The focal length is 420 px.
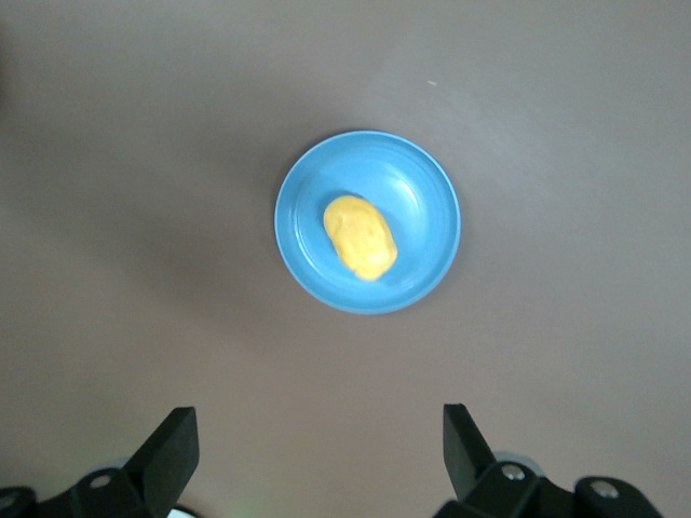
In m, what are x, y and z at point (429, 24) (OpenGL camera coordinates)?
(0.077, 0.225, -0.394)

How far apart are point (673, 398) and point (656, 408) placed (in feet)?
0.066

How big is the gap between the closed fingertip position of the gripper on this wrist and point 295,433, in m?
0.422

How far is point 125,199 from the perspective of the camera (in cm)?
48.6

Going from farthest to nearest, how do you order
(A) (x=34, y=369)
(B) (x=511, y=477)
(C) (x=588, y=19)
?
(A) (x=34, y=369)
(C) (x=588, y=19)
(B) (x=511, y=477)

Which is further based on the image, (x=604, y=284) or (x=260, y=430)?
(x=260, y=430)

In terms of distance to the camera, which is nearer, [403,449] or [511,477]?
[511,477]

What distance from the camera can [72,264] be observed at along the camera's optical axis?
0.519m

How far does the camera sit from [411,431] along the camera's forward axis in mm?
524

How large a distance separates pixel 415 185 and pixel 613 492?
36.5 cm

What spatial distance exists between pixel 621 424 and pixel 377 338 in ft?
1.001

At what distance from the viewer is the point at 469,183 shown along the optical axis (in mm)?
432

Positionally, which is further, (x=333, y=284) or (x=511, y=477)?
(x=333, y=284)

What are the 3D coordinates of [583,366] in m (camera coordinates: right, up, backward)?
(0.268, -0.121, -0.473)

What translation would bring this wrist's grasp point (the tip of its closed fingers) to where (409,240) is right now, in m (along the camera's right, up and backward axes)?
(0.077, 0.082, -0.285)

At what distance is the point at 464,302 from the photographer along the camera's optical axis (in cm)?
46.8

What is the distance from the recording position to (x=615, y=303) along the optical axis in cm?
44.8

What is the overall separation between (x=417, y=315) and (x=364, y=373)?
0.100 meters

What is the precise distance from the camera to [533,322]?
1.525 feet

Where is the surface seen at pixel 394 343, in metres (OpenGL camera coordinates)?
(0.055, -0.098, -0.493)

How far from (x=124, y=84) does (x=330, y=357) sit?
385 mm

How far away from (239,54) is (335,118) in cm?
11.7

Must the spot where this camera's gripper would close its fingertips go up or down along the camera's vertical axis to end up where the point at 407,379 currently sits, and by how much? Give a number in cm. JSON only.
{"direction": "down", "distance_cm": 8.4}

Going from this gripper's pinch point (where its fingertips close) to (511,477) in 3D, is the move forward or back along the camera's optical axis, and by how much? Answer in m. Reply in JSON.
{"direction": "back", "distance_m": 0.062}

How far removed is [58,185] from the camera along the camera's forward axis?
49.2cm

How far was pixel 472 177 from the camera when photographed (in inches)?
16.91

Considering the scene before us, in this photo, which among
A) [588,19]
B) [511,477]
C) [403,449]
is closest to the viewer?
[511,477]
